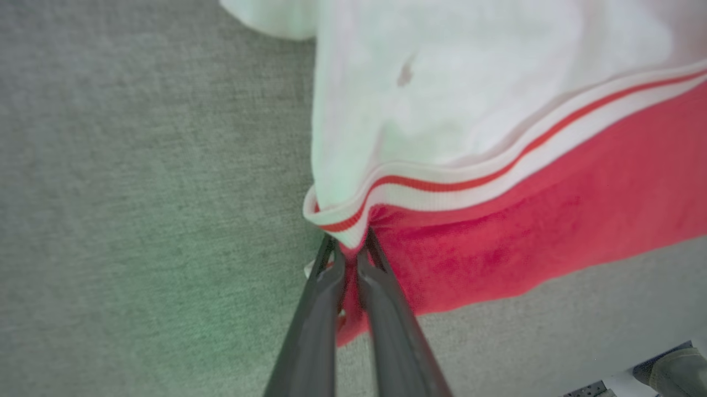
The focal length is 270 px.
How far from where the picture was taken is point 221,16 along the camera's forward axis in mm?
82

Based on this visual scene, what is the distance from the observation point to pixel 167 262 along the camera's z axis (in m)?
0.099

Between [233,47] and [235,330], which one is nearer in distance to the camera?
[233,47]

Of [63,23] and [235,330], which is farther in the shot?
[235,330]

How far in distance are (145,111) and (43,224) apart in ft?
0.183

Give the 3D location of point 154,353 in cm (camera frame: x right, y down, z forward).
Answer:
(-8.0, 6.8, 10.8)

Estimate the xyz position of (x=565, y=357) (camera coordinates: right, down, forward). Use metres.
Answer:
(0.129, 0.102, 0.156)

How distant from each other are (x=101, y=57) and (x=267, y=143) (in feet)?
0.183

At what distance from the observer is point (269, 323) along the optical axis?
0.111 m

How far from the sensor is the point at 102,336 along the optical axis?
0.102m

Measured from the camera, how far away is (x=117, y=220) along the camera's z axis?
9.3 cm

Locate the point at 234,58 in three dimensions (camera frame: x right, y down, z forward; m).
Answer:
(-0.036, -0.041, 0.085)

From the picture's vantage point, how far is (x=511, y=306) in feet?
0.439

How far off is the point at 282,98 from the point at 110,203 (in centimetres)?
7.0

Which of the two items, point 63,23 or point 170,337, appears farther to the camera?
point 170,337

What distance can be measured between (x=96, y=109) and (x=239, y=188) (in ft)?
0.165

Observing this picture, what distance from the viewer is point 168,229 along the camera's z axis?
96 millimetres

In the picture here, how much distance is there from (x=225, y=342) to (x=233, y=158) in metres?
0.078

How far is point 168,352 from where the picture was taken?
10.9 cm

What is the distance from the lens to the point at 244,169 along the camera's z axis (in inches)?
3.67
